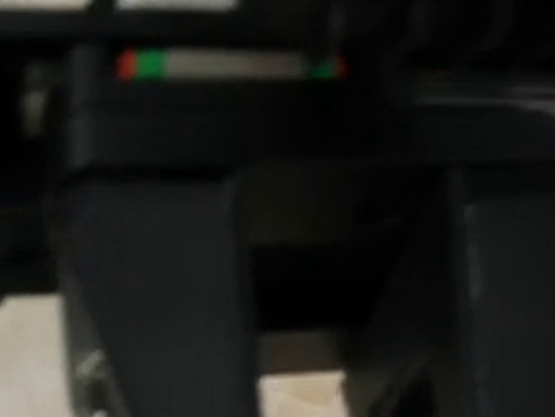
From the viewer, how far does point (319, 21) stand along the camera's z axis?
0.319ft

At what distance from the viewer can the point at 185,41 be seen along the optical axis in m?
0.13

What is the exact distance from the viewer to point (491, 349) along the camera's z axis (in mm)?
122

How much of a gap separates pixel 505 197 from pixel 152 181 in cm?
4.4

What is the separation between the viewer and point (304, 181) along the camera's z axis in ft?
0.42

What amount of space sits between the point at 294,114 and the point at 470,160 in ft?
0.08

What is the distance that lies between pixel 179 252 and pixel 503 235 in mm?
40

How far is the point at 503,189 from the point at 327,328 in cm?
4.8

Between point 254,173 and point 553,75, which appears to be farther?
point 553,75

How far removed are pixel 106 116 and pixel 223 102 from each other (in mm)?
15

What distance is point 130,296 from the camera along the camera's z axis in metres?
0.12

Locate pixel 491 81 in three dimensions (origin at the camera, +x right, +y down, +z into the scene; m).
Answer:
(0.030, -0.018, 0.142)

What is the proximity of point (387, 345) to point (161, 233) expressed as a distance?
0.159 ft

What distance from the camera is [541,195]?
13.0 cm

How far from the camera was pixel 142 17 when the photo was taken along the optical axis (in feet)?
0.44

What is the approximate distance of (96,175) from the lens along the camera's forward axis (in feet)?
0.40

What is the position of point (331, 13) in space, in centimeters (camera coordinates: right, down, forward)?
(0.5, -1.8, 9.4)

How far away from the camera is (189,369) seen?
0.380 feet

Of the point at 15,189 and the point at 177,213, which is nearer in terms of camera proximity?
the point at 177,213

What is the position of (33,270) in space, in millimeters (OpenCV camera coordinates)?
(-37, 9, 155)
